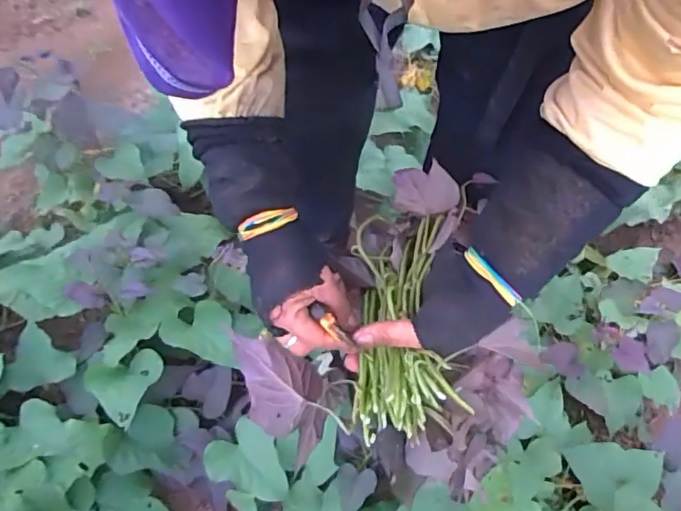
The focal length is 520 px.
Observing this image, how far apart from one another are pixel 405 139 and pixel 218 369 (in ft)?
2.531

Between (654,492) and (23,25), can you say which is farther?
(23,25)

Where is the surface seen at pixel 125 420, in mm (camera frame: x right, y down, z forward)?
(-295, 236, 765)

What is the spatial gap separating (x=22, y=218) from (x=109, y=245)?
1.159 feet

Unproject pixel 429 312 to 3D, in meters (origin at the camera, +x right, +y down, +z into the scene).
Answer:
(0.076, 0.050, 0.429)

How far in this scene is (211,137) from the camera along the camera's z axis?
0.449 meters

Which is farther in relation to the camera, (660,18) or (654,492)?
(654,492)

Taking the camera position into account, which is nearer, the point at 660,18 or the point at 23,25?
the point at 660,18

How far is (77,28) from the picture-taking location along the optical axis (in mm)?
1730

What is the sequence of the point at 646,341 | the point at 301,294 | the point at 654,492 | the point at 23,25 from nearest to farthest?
the point at 301,294 < the point at 654,492 < the point at 646,341 < the point at 23,25

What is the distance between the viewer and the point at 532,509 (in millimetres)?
641

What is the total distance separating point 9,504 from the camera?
26.57 inches

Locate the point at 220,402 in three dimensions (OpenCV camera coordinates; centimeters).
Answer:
(-18.3, 23.8, 84.4)

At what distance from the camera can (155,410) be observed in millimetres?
797

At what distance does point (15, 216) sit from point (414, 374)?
994 millimetres

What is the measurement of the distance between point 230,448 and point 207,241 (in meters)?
0.400

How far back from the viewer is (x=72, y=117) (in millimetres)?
993

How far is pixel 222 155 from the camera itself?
445 mm

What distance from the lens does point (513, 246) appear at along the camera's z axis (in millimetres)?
402

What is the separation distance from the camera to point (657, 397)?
2.483 ft

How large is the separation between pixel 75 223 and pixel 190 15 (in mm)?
837

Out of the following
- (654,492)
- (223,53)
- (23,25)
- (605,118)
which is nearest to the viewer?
(223,53)

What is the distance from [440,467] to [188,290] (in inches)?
21.74
